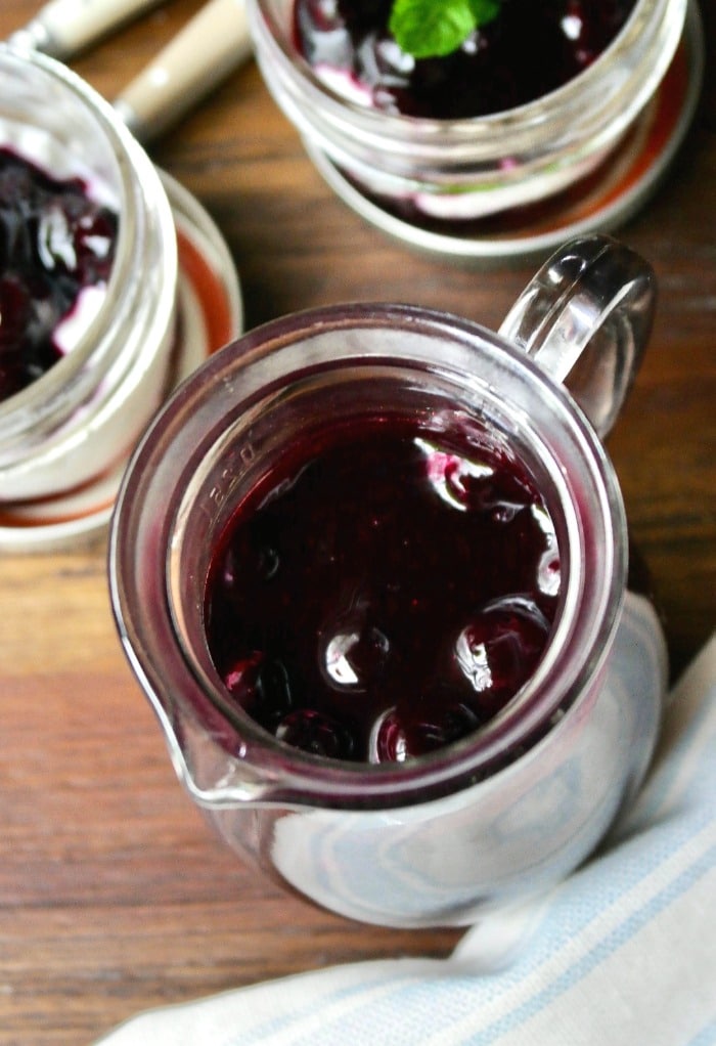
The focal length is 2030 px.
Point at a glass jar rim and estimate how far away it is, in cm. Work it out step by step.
Location: (192, 677)
Edges: (113, 576), (623, 576)
Apparent span = 623 - 113 = 510 px
True span ≈ 7.1 cm
Distance from the camera = focal length · true span / apparent span = 2030 · 7.1 / 510 = 28.3 cm
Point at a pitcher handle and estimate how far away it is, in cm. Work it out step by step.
Location: (587, 321)
Edges: (587, 237), (602, 436)
Apparent span = √((602 - 587)² + (436 - 237)²) = 200 px
True span ≈ 3.0 cm
Distance from the camera = focal length · true span / apparent span = 2030 · 3.0 / 200 = 30.4 cm
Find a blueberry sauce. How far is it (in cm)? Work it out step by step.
Location: (384, 589)
Edges: (230, 699), (531, 482)
Apparent span = √((531 - 230)² + (699 - 482)²) = 371 px
True span ≈ 5.6 cm
Distance from the camera = focal length · true span / apparent span = 2030 · 5.6 / 371 = 30.6 cm
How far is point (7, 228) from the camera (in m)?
0.403
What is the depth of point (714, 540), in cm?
39.6
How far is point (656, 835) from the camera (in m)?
0.362
